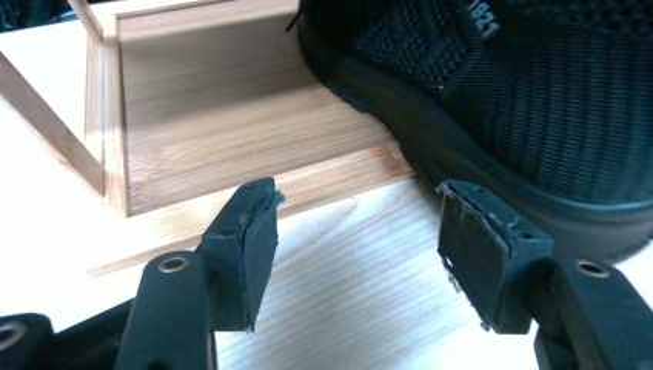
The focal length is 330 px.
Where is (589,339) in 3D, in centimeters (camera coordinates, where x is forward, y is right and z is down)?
(5.0, 4.0, 2.4)

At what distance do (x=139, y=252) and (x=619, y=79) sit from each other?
0.19 m

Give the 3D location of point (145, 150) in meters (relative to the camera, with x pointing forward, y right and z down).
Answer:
(0.184, -0.100, -0.019)

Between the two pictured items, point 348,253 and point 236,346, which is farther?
point 348,253

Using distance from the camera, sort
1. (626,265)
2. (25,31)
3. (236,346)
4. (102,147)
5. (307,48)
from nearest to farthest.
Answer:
(236,346)
(626,265)
(102,147)
(307,48)
(25,31)

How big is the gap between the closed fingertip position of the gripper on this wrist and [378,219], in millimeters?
60

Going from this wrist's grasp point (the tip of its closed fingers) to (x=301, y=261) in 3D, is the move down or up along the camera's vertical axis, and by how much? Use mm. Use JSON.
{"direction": "down", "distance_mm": 29}

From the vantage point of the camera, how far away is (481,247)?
0.265 feet

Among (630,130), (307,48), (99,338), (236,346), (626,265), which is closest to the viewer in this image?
(99,338)

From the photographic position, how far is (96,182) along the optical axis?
159mm

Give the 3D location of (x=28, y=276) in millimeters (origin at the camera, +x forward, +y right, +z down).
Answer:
(148, -133, 41)

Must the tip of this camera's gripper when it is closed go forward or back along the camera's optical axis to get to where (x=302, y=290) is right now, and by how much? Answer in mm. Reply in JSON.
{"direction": "forward", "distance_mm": 36}

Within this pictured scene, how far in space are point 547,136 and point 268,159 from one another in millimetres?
128

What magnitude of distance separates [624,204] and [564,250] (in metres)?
0.03

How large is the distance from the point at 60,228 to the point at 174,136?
0.234 ft

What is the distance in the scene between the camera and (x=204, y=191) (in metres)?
0.17

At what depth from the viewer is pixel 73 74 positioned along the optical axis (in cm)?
22.0

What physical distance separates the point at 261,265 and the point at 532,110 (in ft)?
0.34

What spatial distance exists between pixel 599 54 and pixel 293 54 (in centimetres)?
18.1

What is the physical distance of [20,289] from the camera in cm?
14.6

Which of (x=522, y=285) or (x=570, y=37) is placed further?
(x=570, y=37)

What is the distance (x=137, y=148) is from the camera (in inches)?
7.26

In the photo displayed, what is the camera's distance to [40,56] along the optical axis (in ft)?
0.76

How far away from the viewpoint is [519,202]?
0.409 ft

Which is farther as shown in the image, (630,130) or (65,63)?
(65,63)

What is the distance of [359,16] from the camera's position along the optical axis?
17.5 centimetres

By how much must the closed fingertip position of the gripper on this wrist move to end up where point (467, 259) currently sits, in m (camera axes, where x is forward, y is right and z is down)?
(-0.025, 0.027, 0.013)
